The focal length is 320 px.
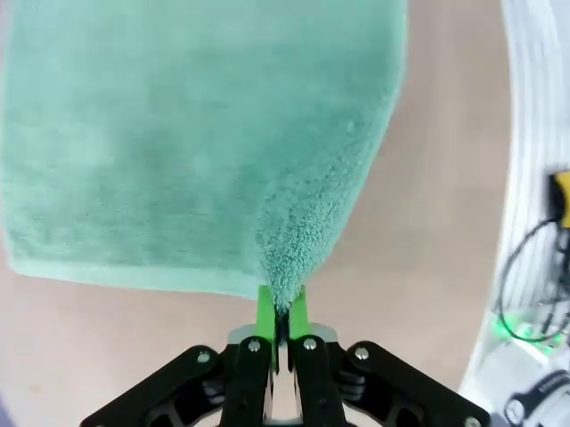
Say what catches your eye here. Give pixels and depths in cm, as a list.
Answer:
- terry [196, 141]: 21.6 cm

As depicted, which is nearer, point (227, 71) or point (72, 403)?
point (227, 71)

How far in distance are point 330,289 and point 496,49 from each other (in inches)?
9.85

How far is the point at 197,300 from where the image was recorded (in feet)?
0.799

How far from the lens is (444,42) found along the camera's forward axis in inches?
8.06

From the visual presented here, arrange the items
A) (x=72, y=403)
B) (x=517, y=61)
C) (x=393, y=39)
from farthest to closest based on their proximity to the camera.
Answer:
(x=517, y=61) → (x=72, y=403) → (x=393, y=39)

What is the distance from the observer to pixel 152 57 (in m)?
0.200

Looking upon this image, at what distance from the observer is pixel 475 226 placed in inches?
9.44

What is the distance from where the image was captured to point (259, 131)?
216mm

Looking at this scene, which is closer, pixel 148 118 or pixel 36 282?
pixel 148 118

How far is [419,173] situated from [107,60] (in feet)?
0.827

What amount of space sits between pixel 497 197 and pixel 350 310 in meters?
0.160

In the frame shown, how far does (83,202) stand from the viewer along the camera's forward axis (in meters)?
0.221

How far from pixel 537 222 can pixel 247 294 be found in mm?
445

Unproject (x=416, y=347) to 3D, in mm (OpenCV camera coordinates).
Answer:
(121, 118, 263)

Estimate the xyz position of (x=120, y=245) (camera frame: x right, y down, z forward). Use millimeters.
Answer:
(-128, 20, 231)

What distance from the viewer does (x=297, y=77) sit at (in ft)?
0.685

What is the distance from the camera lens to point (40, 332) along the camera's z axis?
24.8 centimetres
